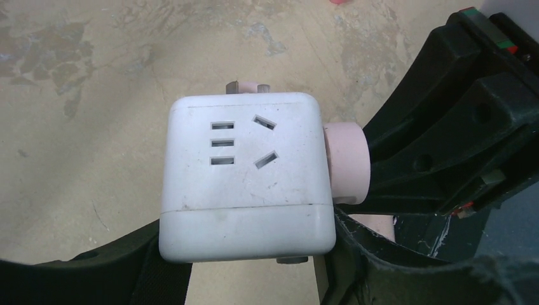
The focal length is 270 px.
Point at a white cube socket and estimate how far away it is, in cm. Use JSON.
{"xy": [248, 206], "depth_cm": 8.9}
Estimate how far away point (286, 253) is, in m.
0.09
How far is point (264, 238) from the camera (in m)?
0.09
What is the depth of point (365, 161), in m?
0.11
